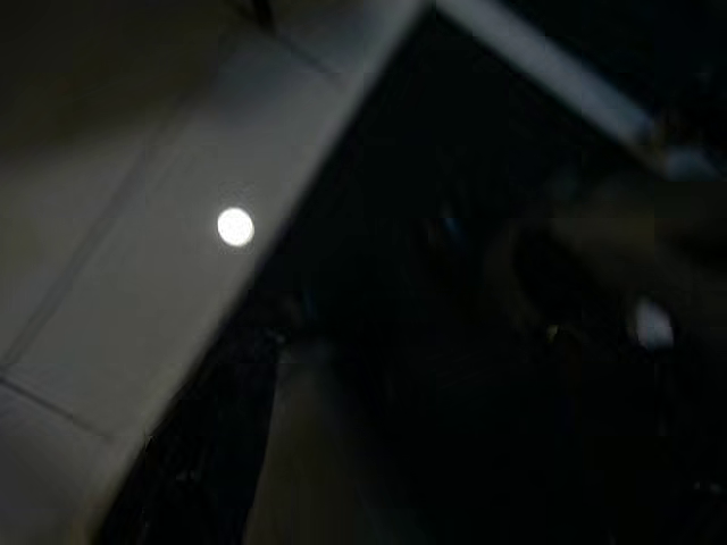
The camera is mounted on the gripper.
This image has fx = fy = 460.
<question>what is distance of pixel (153,357) to the camera
Use inches.</question>
<answer>25.2</answer>
<question>Please compute the straight-line distance between pixel (153,357) and pixel (317,184). Use inches.</question>
<answer>13.1</answer>
<question>Please report the distance between the lens and pixel (194,141). Use inches.</question>
<answer>25.6</answer>
<question>What's the camera's distance to pixel (317,184) (inches)?</question>
<answer>26.3</answer>
<question>From where this photo was taken, how far away is pixel (98,241) (inches)?</question>
<answer>24.9</answer>
<question>Between pixel (98,241) and pixel (39,426), what's the distance (inches)?</question>
<answer>10.2</answer>
